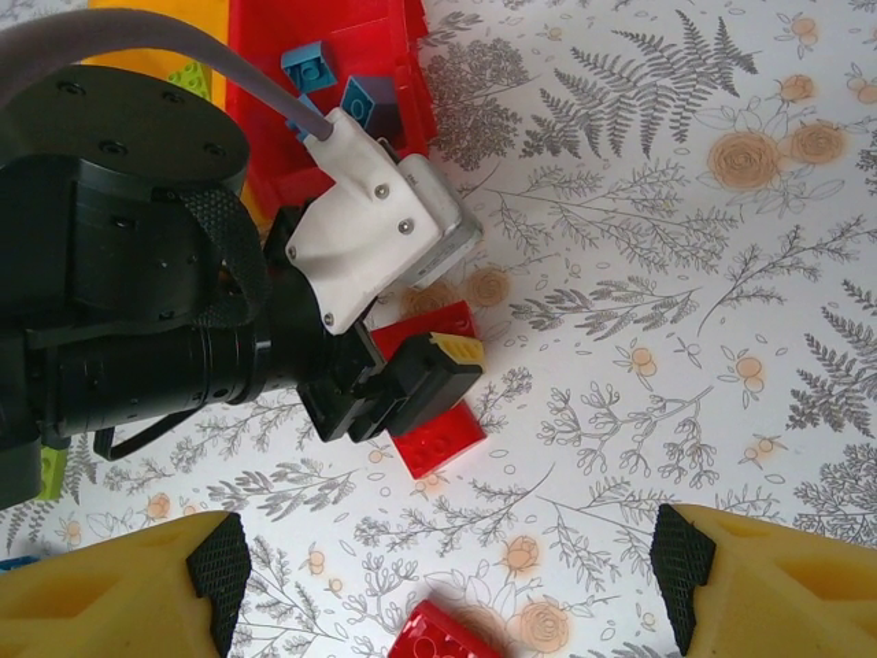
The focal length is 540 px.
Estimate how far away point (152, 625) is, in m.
0.066
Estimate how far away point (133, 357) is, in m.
0.179
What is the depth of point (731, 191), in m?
0.326
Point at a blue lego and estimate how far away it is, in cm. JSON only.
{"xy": [309, 65], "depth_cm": 39.5}
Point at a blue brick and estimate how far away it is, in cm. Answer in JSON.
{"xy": [370, 95], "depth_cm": 35.8}
